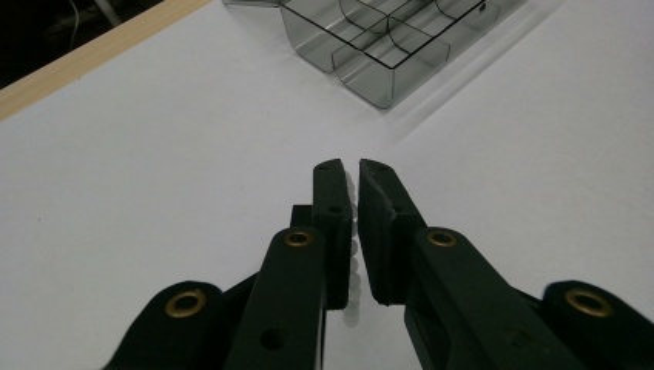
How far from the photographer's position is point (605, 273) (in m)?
0.17

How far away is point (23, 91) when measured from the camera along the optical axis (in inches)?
13.77

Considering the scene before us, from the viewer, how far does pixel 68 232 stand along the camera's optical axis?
0.23 metres

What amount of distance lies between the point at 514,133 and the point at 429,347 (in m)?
0.20

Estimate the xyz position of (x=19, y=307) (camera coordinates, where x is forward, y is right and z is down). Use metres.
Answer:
(0.207, -0.192, 0.076)

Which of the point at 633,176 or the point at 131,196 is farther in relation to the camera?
the point at 131,196

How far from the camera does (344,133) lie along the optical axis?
0.24m

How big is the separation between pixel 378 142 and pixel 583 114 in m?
0.14

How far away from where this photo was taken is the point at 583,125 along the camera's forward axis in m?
0.22

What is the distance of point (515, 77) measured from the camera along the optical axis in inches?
9.73

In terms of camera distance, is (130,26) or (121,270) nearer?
(121,270)

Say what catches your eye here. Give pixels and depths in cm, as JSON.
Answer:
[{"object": "box", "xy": [386, 53], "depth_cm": 27.7}]

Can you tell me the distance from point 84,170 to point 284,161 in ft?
0.53

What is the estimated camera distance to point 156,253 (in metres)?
0.21

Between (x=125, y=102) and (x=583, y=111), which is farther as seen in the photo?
(x=125, y=102)

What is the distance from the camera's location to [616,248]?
17.7cm

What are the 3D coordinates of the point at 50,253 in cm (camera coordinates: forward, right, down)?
(22.5, -18.8, 4.6)
